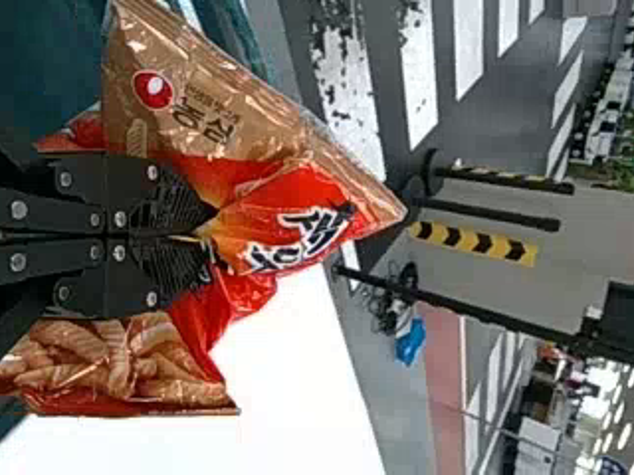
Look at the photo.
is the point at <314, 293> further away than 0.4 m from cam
yes
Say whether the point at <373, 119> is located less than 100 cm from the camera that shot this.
no
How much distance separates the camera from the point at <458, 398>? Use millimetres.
Around 5006 mm.
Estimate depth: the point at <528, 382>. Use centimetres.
It's roughly 1004.4 cm from the lens.
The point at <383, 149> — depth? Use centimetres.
Close to 233.2 cm.
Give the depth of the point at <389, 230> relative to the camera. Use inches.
Maybe 102.8 in.
